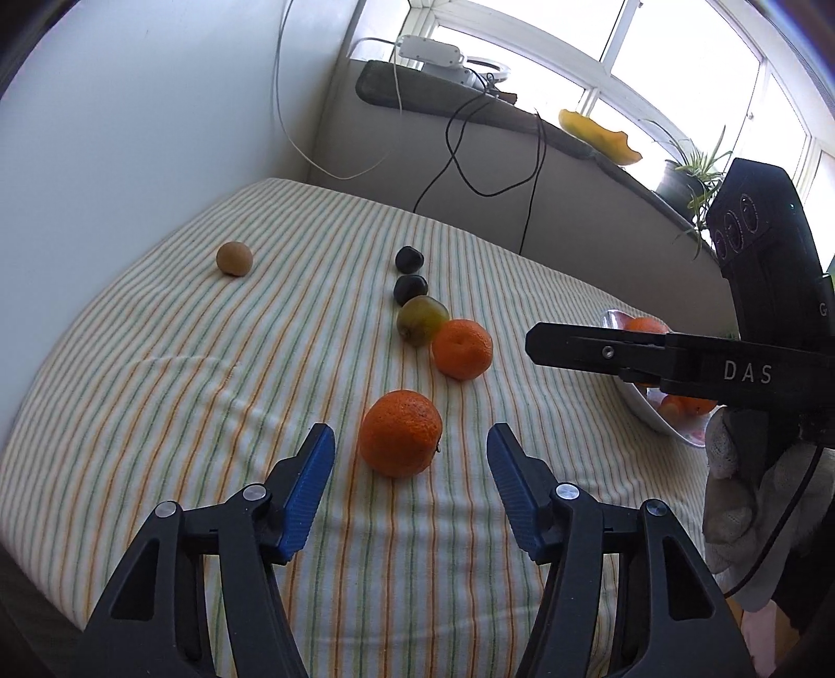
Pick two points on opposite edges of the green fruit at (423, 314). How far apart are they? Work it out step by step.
Physical span ≈ 3.3 cm
Edges: (403, 339), (436, 300)
Span in pixels = sqrt((436 - 403)^2 + (339 - 300)^2) = 51 px
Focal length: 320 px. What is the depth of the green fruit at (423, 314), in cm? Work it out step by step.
Depth = focal length * physical span / span in pixels = 320 * 3.3 / 51 = 20.7 cm
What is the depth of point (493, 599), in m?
0.106
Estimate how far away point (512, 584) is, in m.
0.113
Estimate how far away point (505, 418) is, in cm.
18.4
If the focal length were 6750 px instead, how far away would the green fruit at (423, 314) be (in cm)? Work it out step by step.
Depth = focal length * physical span / span in pixels = 6750 * 3.3 / 51 = 436.8 cm
